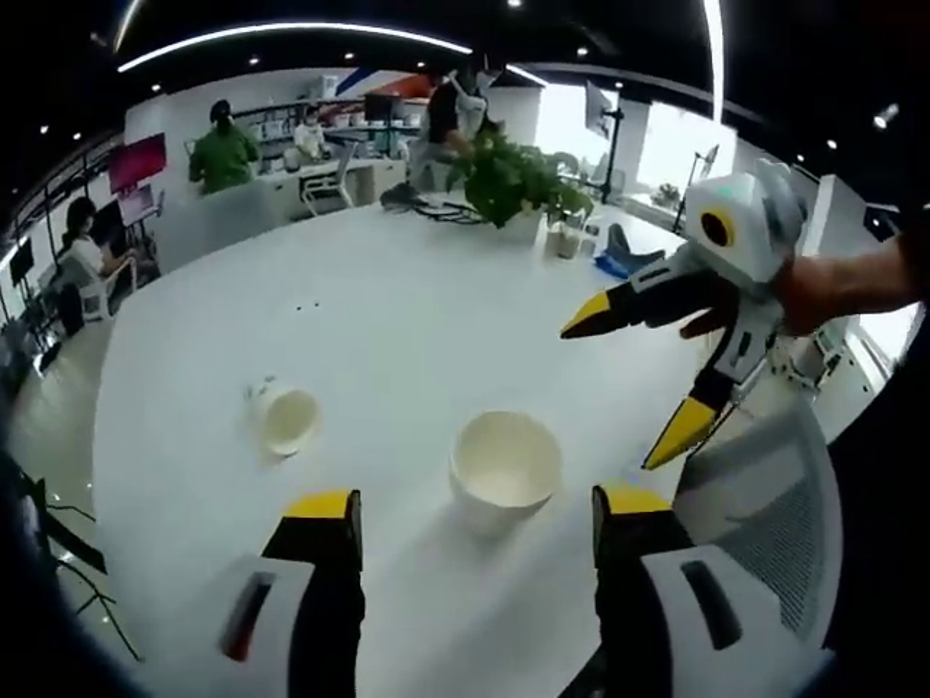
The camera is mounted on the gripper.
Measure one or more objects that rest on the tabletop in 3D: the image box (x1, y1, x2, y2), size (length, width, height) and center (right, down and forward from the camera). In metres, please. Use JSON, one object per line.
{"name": "white cup", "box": [248, 377, 318, 457], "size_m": [0.072, 0.061, 0.070], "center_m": [-0.189, 0.065, 0.279]}

